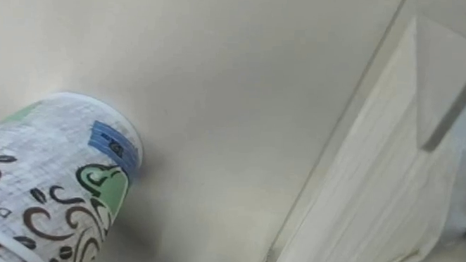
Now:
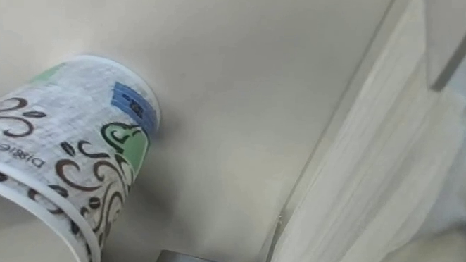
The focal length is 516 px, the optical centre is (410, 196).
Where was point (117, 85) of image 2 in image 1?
[96, 124]
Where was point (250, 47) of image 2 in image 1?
[236, 84]
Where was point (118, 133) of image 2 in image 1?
[95, 175]
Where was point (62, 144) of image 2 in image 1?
[32, 191]
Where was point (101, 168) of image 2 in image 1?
[75, 214]
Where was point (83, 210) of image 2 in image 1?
out of view
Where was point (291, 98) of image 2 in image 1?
[279, 136]
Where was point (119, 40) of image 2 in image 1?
[99, 77]
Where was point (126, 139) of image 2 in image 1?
[103, 181]
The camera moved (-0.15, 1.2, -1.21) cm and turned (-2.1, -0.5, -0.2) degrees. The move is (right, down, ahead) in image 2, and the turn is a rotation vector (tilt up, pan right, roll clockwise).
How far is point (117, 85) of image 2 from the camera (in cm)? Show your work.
Same point in image 1: (96, 124)
Lens distortion: small
With the camera's turn undone = (96, 124) rotated by (2.1, 0.5, 0.2) degrees = (101, 104)
Parallax in y = 104 - 85 = 19 px
Pixels from centre = 104 - 196 = -92 px
Depth = (focal length × move down - pixels from centre × move ahead) / parallax = (516 × 1.2 - (-92) × (-1.21)) / 19 = (619.2 - 111.32) / 19 = 507.88 / 19 = 26.7 cm
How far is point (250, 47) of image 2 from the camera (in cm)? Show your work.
Same point in image 1: (236, 84)
Lens distortion: small
With the camera's turn undone = (236, 84) rotated by (2.1, 0.5, 0.2) degrees = (240, 64)
Parallax in y = 64 - 47 = 17 px
Pixels from centre = 64 - 196 = -132 px
Depth = (focal length × move down - pixels from centre × move ahead) / parallax = (516 × 1.2 - (-132) × (-1.21)) / 17 = (619.2 - 159.72) / 17 = 459.48 / 17 = 27.0 cm
